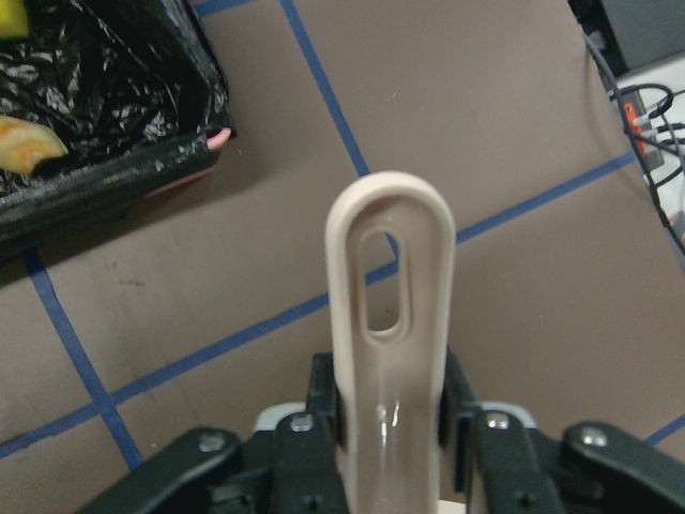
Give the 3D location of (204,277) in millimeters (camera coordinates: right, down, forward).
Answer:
(-106, 16, 363)

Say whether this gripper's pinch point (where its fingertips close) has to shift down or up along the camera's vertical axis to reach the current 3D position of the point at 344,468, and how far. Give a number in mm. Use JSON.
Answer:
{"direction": "down", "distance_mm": 24}

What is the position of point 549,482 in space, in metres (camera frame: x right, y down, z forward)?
(0.033, 0.037, 0.082)

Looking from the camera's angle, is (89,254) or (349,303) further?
(89,254)

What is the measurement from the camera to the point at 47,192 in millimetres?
268

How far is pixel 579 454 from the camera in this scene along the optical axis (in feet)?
0.335

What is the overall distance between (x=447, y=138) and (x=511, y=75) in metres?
0.082

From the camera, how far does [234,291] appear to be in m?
0.366

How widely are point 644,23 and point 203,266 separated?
1.586 feet

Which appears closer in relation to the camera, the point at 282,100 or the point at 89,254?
the point at 89,254

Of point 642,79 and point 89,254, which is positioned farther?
point 642,79

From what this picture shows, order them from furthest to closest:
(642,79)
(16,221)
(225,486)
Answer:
1. (642,79)
2. (16,221)
3. (225,486)

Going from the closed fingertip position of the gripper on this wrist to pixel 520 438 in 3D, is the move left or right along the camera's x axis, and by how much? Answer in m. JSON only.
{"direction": "right", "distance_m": 0.024}

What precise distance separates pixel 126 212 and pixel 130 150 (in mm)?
44

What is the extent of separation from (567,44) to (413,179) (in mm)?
395

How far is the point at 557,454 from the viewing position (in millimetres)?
107

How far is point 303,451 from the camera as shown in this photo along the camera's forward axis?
10.0 centimetres

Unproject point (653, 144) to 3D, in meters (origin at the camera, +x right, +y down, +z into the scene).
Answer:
(0.273, -0.101, 0.452)

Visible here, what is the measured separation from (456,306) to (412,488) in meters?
0.253

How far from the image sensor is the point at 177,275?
359 mm

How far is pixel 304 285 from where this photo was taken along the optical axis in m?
0.377

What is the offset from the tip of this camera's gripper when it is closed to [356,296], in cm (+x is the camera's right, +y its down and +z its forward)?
(-1.0, -2.8, -2.1)

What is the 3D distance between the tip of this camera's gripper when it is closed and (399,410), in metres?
0.011

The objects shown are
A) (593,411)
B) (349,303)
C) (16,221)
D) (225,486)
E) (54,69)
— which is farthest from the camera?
(593,411)

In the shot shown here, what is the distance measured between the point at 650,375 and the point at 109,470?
17.32 inches

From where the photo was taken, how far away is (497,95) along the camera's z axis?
1.374 feet

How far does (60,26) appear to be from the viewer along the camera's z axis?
345 millimetres
